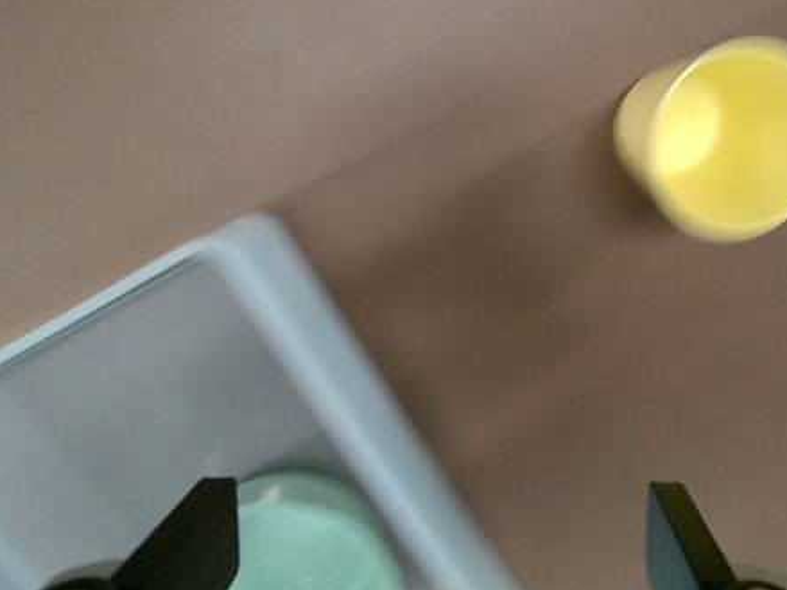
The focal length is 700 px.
- the yellow cup range from camera: 34 centimetres
- the yellow cup lateral displacement: Right: 13 centimetres
